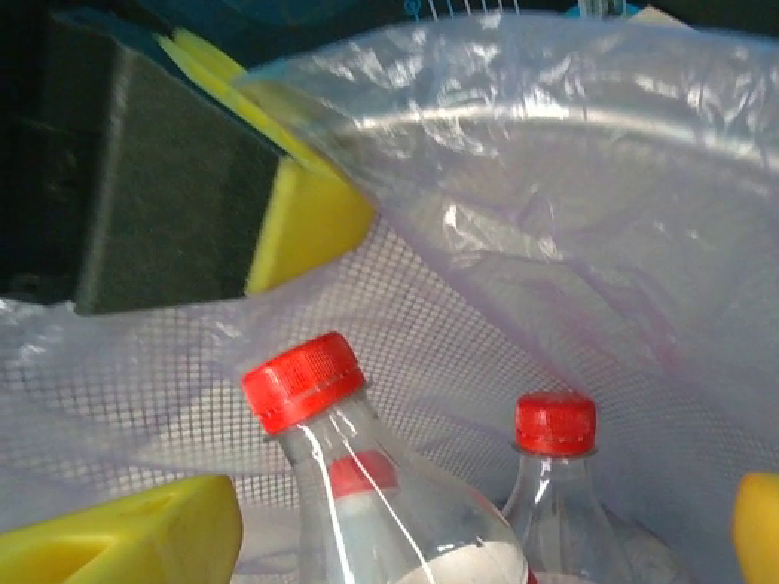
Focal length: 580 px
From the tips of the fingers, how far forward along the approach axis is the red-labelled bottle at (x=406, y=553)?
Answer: around 1.4 in
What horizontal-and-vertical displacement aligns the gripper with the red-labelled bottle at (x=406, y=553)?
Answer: 0.8 in left, 2.2 in down
